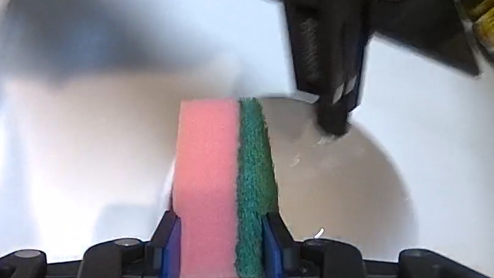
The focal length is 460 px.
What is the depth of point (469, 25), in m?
0.546
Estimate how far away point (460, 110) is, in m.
0.462
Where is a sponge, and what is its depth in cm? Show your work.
Location: (226, 187)
Edges: (173, 202), (277, 202)
Span in pixels = 277 - 173 = 104 px
Physical span ≈ 3.5 cm
Depth = focal length × physical span / span in pixels = 460 × 3.5 / 104 = 15.5 cm
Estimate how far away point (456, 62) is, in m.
0.489
